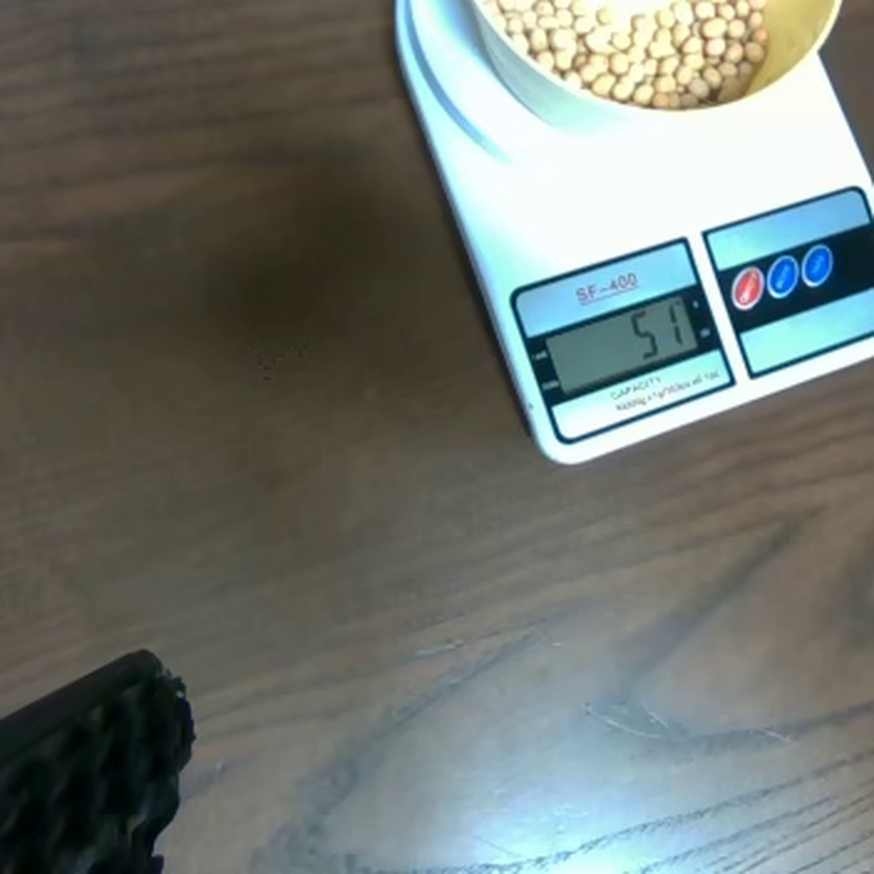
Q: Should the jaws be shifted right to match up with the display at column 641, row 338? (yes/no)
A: Yes
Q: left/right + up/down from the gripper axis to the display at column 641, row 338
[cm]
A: 2.9 centimeters right, 2.3 centimeters down
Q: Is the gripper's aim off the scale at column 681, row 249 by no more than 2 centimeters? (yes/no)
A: No
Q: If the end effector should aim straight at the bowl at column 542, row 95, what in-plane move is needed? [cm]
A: 0.4 centimeters left, 5.6 centimeters up
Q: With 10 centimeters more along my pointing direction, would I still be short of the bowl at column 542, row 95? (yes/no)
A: Yes
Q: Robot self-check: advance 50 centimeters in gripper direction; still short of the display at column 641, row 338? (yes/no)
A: No
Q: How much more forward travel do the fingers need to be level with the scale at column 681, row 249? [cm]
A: 21.1 centimeters
